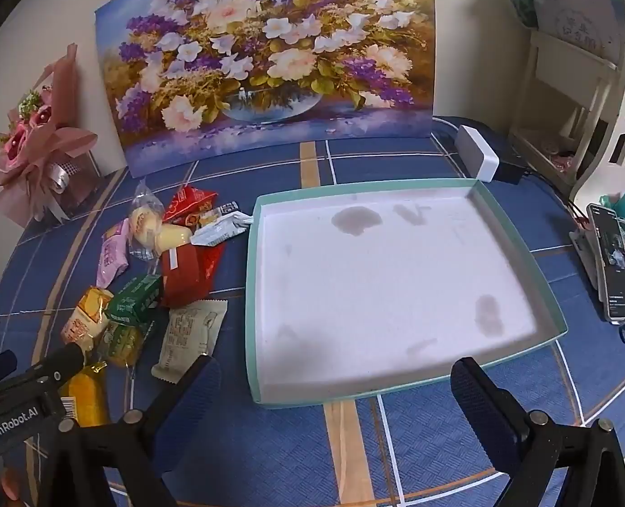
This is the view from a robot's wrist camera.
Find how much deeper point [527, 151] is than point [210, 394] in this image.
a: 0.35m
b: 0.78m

a

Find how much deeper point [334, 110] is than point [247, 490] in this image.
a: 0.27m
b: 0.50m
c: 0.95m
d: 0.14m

a

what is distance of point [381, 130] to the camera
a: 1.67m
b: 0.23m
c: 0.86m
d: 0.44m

d

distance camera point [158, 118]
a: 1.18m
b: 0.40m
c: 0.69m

b

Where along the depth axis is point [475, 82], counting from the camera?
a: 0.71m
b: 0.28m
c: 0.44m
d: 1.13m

c

